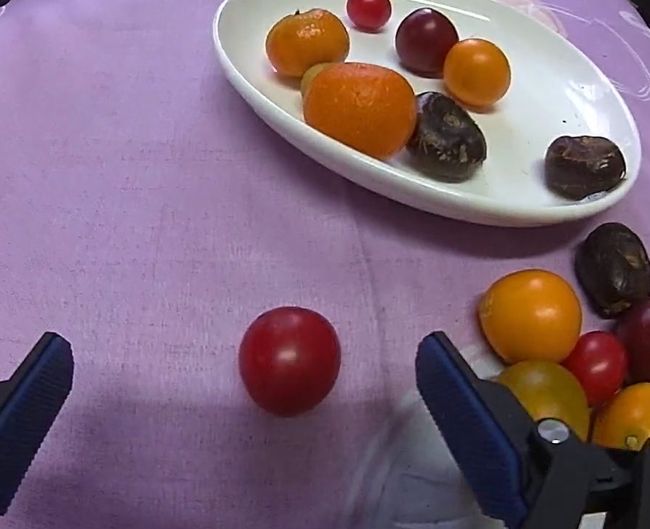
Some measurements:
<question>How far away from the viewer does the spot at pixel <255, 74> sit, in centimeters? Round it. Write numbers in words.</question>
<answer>twenty-one centimetres</answer>
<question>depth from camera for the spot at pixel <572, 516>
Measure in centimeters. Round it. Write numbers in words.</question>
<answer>six centimetres</answer>
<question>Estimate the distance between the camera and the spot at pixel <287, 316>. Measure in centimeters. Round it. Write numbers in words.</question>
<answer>thirteen centimetres</answer>
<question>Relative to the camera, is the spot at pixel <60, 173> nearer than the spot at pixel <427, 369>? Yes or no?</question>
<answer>no</answer>
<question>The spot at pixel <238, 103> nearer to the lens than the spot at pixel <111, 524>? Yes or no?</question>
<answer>no</answer>
